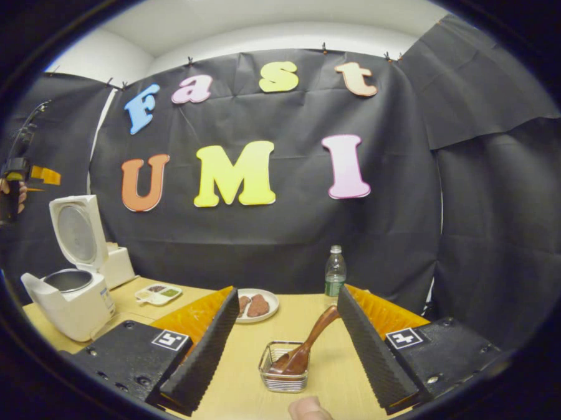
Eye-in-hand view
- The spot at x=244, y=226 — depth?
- About 77.0 centimeters
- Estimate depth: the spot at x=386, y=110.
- About 72.3 centimeters
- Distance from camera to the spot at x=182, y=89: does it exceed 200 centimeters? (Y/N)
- N
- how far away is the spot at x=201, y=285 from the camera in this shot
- About 76.6 centimeters
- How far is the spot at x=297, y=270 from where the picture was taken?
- About 74.7 centimeters
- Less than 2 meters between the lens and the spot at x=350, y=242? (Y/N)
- Y
